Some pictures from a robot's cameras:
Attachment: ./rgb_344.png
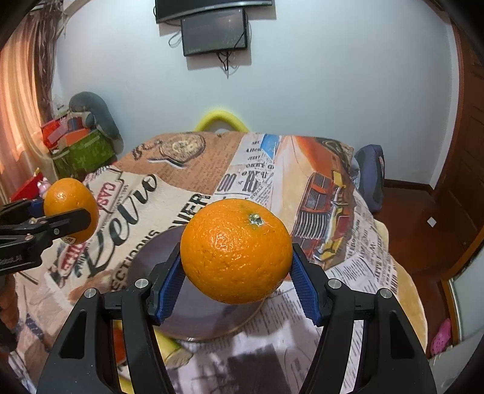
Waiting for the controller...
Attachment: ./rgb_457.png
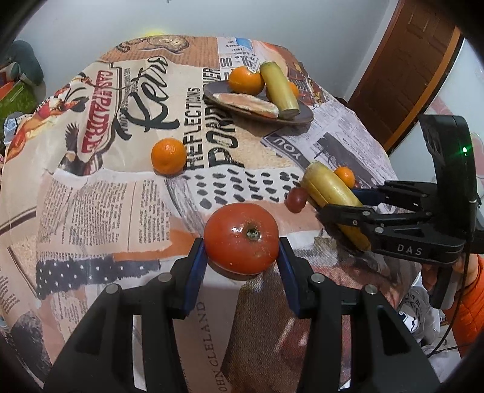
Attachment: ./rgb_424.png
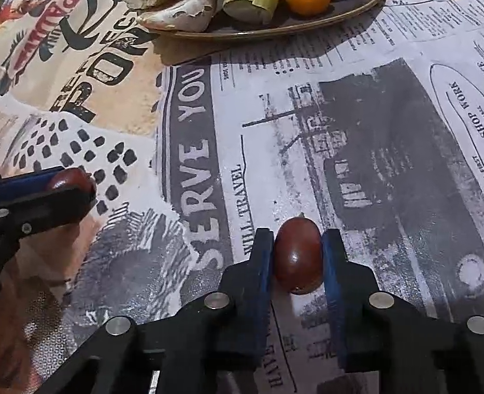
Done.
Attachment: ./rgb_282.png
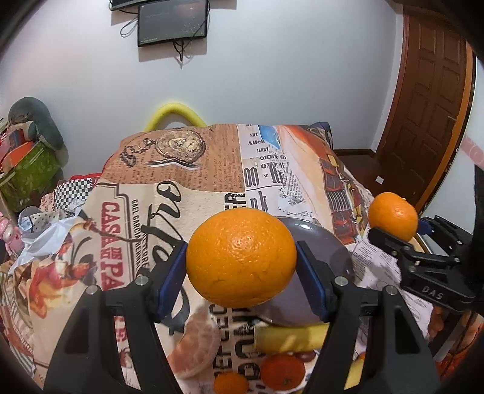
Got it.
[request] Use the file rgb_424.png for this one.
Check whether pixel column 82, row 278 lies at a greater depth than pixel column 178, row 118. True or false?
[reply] False.
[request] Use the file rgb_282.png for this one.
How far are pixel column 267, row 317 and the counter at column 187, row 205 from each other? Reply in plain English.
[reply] approx 234 millimeters
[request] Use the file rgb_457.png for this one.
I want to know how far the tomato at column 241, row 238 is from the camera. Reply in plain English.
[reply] It's roughly 99 millimeters from the lens.
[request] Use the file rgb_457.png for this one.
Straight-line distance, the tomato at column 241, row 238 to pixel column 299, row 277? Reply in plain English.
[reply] About 38 millimeters, straight-line.
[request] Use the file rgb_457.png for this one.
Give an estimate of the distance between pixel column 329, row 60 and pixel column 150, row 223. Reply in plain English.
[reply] They're about 2052 millimeters apart.
